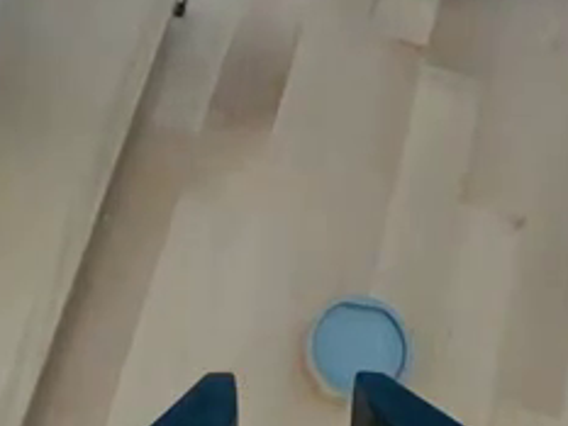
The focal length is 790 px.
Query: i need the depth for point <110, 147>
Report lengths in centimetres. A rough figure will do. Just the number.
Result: 50
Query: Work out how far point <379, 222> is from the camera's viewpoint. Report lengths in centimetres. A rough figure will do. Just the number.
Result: 56
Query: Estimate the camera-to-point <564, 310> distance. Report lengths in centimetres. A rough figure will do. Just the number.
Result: 56
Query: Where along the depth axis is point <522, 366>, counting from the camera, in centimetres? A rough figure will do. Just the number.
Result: 54
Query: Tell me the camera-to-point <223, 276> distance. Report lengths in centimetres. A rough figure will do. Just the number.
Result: 53
